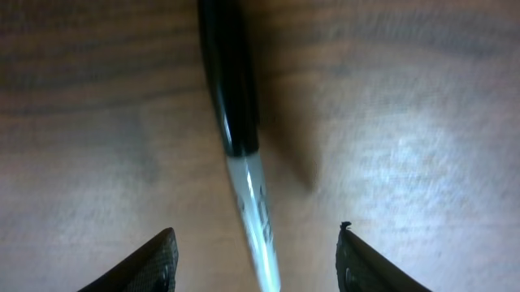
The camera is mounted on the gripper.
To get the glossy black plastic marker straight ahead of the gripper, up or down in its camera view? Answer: Up, as the camera sees it.
